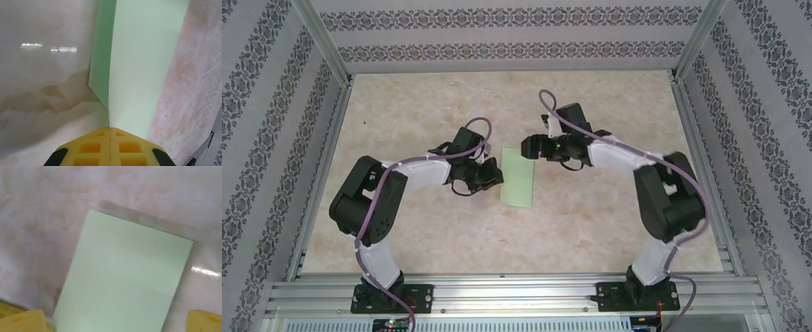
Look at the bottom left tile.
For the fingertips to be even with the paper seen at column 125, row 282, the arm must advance 7.6 centimeters.
